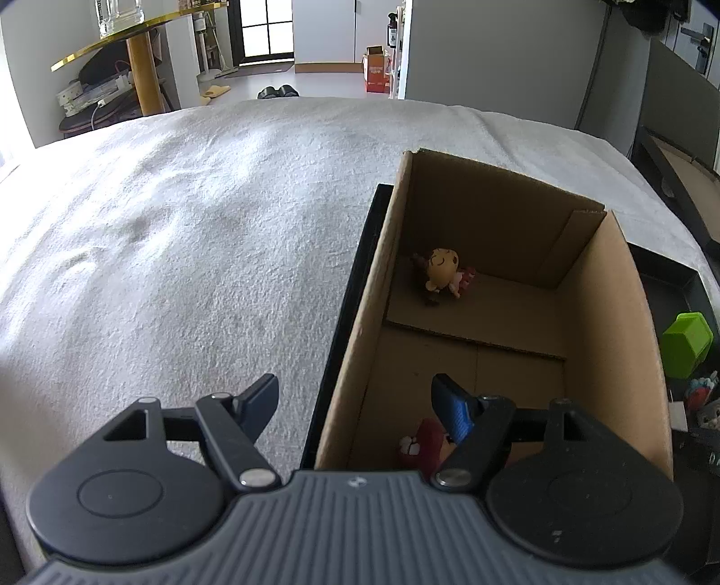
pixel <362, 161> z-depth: 0.40m
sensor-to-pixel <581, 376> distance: 0.18m
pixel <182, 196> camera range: 0.34m
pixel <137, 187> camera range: 0.37m
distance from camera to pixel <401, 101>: 0.54m
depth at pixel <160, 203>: 0.34m
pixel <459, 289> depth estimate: 0.22m
